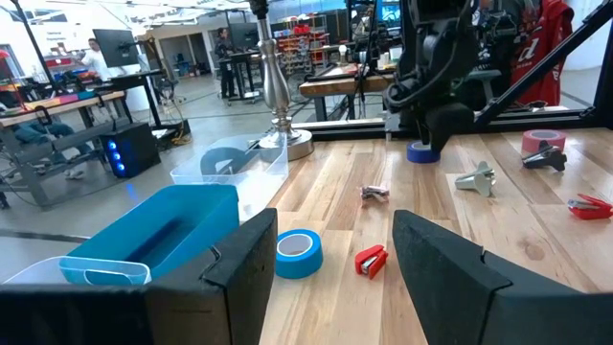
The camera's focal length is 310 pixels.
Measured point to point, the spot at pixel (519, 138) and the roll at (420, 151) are 23.1 centimetres apart.
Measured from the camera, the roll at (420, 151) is 59.1 centimetres away.
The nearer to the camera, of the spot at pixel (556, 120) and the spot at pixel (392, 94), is the spot at pixel (392, 94).
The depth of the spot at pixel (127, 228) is 40.6 centimetres.
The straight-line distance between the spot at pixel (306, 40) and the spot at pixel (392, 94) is 419.4 centimetres.
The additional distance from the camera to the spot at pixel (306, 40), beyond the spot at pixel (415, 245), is 423.6 centimetres.
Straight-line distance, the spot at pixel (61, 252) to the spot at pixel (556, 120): 284.0 centimetres.
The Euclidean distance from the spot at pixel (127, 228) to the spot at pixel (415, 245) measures 42.0 centimetres.
